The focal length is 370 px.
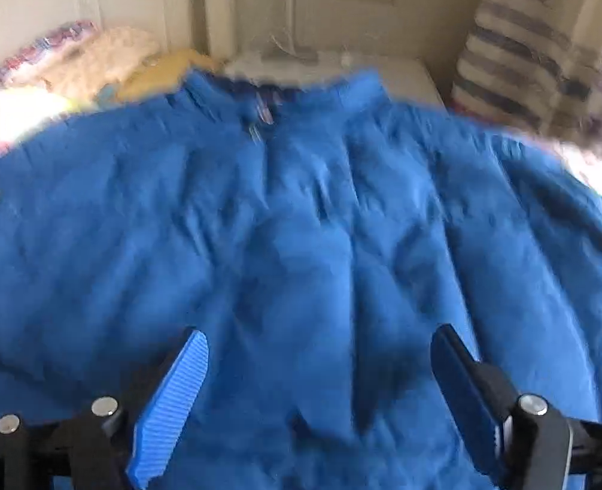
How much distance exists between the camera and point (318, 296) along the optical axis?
0.498ft

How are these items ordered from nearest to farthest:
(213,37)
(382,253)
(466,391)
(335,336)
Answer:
(466,391)
(335,336)
(382,253)
(213,37)

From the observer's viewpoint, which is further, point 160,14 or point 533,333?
point 160,14

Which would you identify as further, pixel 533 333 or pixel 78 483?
pixel 533 333

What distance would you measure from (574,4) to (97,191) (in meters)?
0.742

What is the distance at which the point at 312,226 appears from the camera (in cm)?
17.8

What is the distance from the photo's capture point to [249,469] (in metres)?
0.109

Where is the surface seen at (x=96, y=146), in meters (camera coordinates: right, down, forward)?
(-0.169, -0.079, 0.263)

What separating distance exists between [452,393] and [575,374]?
0.075 m

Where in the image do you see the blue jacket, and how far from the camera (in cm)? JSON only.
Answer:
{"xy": [296, 227], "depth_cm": 17.8}

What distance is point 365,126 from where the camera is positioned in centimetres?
26.2

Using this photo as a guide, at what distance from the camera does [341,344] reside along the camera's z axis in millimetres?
138

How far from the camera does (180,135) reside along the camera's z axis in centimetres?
26.5

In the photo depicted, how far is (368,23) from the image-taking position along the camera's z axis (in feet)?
2.833

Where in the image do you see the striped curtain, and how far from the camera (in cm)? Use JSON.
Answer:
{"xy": [529, 71], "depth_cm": 56.4}

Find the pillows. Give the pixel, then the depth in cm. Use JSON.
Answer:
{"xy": [105, 53], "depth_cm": 76.4}

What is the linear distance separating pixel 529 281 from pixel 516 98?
0.641m

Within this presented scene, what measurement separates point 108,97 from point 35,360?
79.9cm

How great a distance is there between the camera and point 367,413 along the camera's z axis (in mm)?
121

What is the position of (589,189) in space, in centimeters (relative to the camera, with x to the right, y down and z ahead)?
(20.6, -3.9, 20.4)
